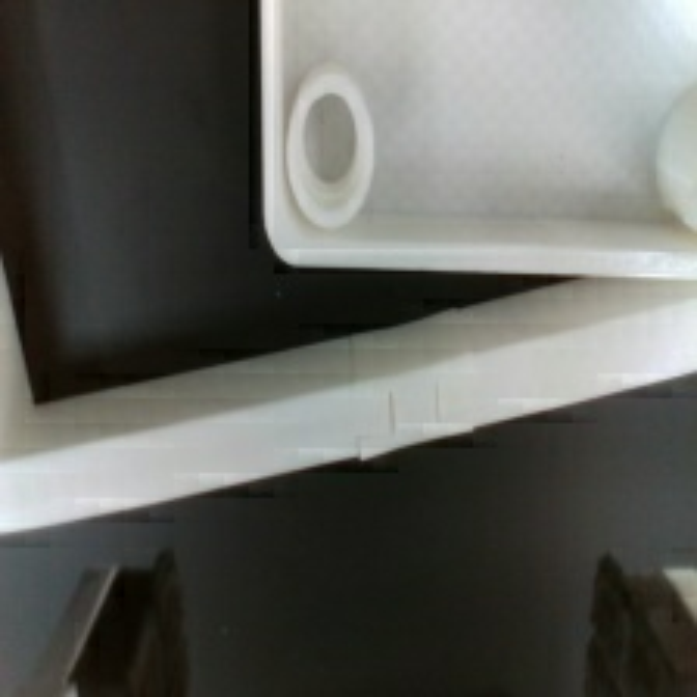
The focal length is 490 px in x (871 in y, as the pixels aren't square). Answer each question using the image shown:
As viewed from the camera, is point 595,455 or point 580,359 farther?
point 595,455

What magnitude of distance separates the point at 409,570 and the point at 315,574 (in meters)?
0.051

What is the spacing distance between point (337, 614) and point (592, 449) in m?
0.145

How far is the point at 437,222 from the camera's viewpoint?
0.217m

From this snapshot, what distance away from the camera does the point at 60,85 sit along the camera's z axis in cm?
20.4

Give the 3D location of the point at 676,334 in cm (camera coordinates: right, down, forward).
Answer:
(14.0, -0.2, 21.4)

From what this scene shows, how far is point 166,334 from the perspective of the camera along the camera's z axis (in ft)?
0.759

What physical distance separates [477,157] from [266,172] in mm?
94

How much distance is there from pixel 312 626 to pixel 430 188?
0.151 m

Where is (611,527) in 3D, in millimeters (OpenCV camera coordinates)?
(142, 57, 271)

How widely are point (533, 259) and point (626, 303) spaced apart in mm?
48

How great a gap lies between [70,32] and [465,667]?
267 millimetres

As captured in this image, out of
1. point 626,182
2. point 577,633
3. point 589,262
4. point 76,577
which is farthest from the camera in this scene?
point 577,633

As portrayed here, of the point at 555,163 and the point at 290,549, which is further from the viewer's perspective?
the point at 290,549

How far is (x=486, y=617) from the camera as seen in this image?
0.919 feet

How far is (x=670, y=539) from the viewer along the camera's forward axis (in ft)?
0.902

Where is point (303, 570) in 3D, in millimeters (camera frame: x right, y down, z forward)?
(-27, 69, 266)

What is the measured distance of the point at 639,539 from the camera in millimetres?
274

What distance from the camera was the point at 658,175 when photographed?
224 mm

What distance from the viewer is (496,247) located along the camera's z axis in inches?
7.91

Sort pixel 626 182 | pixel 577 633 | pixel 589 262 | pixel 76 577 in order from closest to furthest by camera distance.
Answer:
1. pixel 589 262
2. pixel 626 182
3. pixel 76 577
4. pixel 577 633

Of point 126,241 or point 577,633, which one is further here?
point 577,633

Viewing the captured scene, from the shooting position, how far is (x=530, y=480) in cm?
26.1
